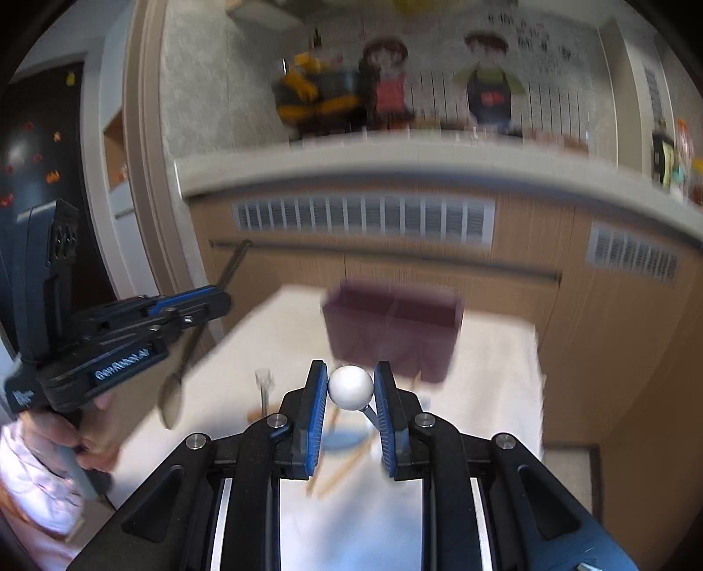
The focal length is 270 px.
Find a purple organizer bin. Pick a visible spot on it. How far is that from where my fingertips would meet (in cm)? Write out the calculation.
Where the fingertips would meet: pixel (352, 372), depth: about 12.9 cm
Purple organizer bin: pixel (421, 332), depth: about 31.2 cm
Ahead = object depth - fingertip depth = 31.2 - 12.9 = 18.3 cm
Right of the fingertips: about 8.3 cm
Down from the fingertips: about 0.4 cm
Distance = sqrt(ahead^2 + right^2 + down^2) = sqrt(18.3^2 + 8.3^2 + 0.4^2) = 20.1 cm
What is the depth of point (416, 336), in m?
0.319
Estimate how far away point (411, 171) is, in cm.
42.2
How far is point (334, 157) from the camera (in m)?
0.438
